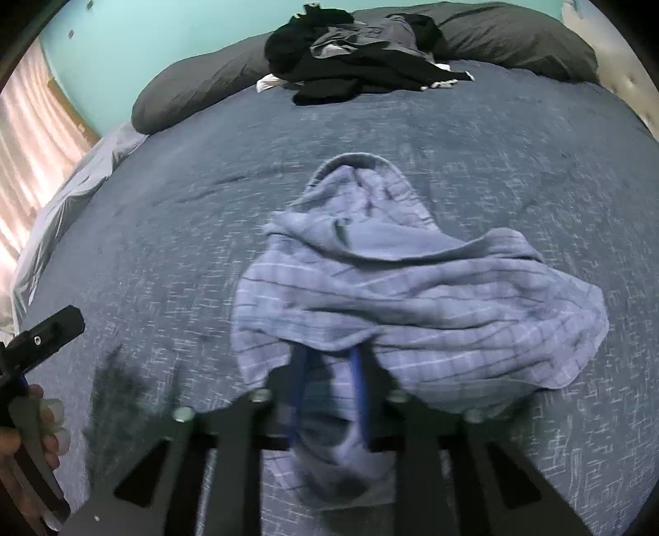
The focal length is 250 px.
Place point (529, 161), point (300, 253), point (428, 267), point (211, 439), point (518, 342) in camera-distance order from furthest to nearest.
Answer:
1. point (529, 161)
2. point (300, 253)
3. point (428, 267)
4. point (518, 342)
5. point (211, 439)

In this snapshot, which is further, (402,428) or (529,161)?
(529,161)

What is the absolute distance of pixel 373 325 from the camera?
118 mm

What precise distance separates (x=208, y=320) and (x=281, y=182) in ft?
0.512

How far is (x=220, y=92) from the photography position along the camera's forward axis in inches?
23.81

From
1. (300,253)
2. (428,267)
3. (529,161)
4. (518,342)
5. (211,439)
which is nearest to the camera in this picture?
(211,439)

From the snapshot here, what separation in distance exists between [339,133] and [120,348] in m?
0.364

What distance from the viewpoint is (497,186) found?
17.6 centimetres

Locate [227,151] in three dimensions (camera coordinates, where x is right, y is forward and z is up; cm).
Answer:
(-16.2, 34.4, 21.1)

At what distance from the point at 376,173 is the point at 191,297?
188 millimetres

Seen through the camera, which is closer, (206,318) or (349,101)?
(206,318)

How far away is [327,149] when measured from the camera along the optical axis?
10.42 inches

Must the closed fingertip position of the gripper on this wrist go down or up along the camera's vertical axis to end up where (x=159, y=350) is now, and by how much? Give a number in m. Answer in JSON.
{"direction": "down", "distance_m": 0.022}

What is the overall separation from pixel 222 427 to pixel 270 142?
360mm

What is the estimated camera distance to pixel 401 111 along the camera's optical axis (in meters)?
0.293

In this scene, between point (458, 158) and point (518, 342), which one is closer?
point (518, 342)

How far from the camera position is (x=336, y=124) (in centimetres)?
30.4

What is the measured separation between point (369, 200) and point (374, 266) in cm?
6.7

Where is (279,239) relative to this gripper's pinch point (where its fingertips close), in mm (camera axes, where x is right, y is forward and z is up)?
(-32, 27, 64)

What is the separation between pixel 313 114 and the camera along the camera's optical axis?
0.349 metres

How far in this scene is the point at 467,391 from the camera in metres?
0.093

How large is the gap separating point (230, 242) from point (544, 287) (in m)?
0.238

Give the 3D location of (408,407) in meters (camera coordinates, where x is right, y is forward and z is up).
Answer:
(0.025, 0.070, -0.038)

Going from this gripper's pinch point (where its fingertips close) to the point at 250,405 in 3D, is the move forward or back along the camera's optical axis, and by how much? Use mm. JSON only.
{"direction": "back", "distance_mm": 58}

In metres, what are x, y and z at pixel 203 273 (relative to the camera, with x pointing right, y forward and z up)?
(-0.111, 0.206, 0.009)

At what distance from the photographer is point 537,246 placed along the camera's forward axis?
140 mm

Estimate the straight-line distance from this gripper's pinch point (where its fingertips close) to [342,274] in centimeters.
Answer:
4.2
